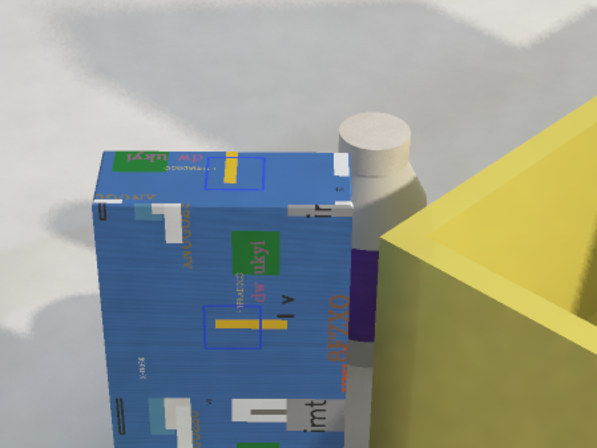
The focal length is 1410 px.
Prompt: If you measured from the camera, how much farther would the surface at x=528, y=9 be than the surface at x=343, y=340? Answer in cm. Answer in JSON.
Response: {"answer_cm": 41.1}

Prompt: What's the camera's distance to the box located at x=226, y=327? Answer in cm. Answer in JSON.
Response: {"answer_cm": 50.6}

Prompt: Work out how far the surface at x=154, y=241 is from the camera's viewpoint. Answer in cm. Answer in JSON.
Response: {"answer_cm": 48.4}

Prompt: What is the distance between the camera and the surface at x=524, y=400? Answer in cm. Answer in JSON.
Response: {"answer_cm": 49.5}

